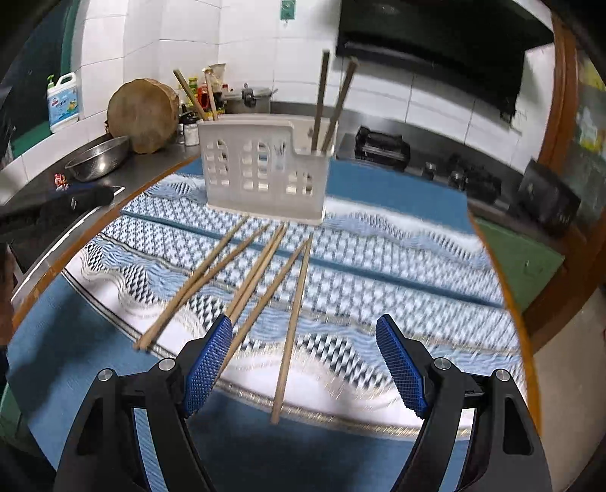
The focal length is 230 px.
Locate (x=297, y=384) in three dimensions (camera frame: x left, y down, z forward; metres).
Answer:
(0.004, 0.106, 0.175)

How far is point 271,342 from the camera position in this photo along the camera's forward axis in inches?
7.97

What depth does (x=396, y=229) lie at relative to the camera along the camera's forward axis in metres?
0.345

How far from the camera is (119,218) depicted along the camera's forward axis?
32.9 cm

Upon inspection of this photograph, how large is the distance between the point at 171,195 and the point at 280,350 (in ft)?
1.181

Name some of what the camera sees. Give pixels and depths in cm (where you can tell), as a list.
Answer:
- blue-and-white patterned cloth (378, 273): 27.1 cm
- white perforated utensil holder (264, 170): 29.1 cm
- detergent jug (63, 100)
- stove (383, 148): 74.4 cm

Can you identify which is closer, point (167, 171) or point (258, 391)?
point (258, 391)

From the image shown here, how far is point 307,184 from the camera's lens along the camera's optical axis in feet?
0.982

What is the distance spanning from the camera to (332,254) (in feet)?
0.954

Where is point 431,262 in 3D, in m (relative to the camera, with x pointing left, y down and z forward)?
(-0.181, 0.006, 0.291)

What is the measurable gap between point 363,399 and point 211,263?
22.2 centimetres

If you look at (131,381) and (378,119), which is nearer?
(131,381)

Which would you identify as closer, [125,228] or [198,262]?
[198,262]

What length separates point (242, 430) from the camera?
141 mm

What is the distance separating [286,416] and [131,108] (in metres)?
0.978

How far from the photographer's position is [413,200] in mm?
420

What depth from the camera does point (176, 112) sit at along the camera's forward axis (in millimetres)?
583

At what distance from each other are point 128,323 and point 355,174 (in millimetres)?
479
